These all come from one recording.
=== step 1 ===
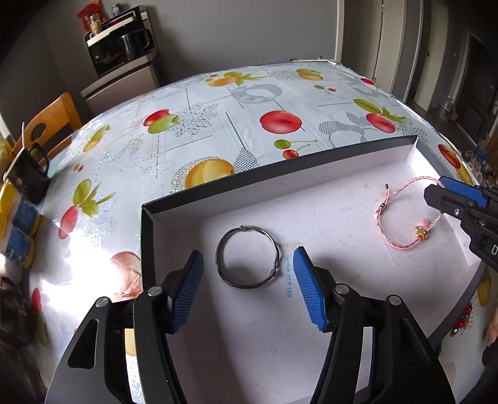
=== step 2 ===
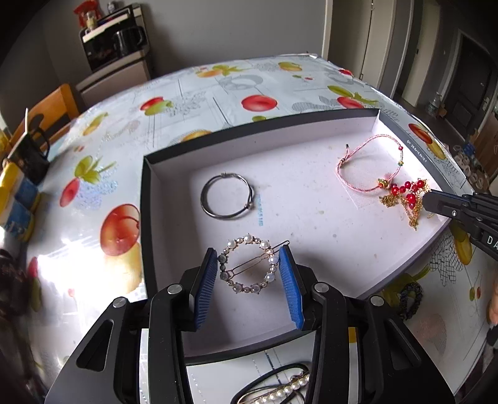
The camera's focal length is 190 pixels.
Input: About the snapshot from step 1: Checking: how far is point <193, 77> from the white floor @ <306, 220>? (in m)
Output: 0.431 m
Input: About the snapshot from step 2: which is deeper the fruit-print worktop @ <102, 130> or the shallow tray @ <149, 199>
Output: the fruit-print worktop
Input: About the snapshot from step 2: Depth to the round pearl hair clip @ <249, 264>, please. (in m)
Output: 0.132 m
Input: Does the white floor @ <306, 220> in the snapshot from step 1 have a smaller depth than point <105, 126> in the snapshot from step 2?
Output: yes
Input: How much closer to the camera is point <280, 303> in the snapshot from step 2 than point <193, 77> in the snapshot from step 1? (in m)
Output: 0.251 m
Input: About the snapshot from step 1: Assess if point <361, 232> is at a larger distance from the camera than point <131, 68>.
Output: no
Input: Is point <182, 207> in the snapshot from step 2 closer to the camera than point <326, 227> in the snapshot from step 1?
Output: no
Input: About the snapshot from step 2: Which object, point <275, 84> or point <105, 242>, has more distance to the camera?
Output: point <275, 84>
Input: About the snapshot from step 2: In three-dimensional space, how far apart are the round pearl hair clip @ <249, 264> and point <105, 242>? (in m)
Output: 0.153 m
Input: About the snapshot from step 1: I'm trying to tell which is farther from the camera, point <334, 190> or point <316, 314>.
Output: point <334, 190>
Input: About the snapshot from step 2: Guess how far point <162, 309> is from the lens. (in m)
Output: 0.060 m
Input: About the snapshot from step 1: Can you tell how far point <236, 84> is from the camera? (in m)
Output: 0.328 m
